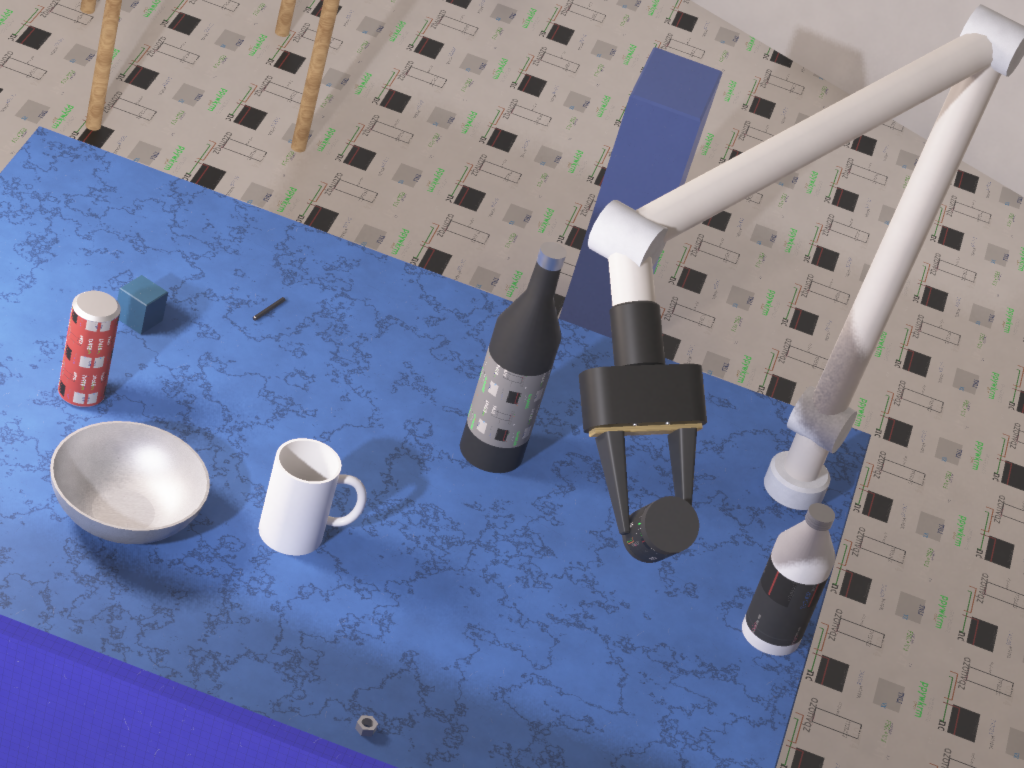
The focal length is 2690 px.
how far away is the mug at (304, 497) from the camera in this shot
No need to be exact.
Around 2.9 m
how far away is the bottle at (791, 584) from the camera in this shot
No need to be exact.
Around 2.9 m
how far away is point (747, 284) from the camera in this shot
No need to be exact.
Around 5.0 m
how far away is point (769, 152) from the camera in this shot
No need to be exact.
Around 2.8 m
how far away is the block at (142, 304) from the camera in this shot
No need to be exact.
Around 3.1 m
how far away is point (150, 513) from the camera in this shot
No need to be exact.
Around 2.9 m
